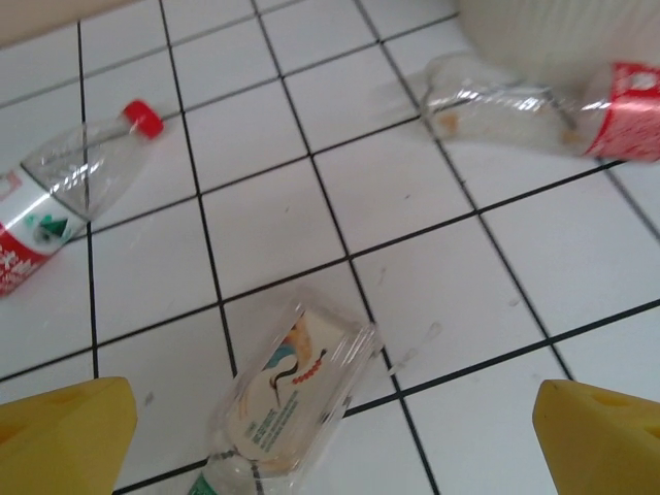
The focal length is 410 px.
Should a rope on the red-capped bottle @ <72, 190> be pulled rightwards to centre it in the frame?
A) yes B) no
A) yes
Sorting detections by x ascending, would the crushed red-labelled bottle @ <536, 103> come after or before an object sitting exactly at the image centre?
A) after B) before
A) after
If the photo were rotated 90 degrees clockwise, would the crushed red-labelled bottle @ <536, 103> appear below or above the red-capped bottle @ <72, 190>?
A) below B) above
A) below
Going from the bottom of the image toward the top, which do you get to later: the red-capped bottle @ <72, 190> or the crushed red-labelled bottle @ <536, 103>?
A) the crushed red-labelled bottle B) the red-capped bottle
A) the crushed red-labelled bottle
